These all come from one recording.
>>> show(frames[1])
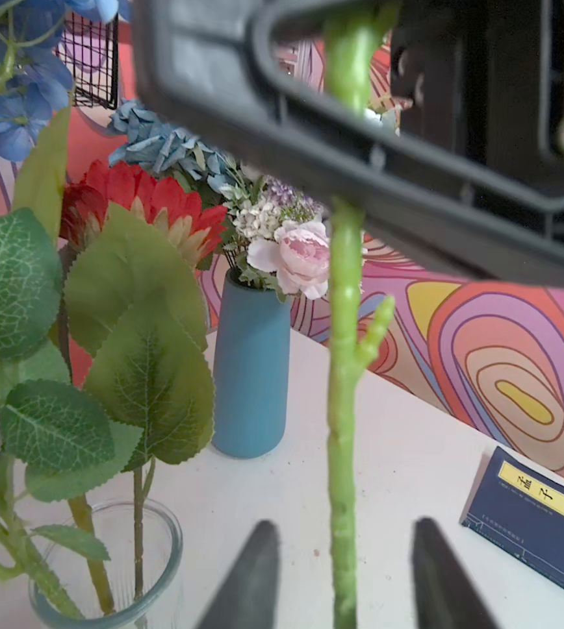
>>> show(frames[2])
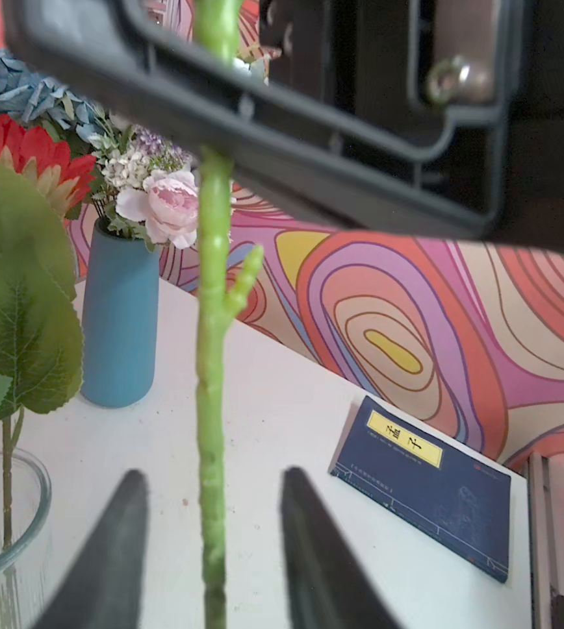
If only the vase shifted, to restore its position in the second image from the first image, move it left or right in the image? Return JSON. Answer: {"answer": "left"}
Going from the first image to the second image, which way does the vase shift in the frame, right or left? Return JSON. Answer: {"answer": "left"}
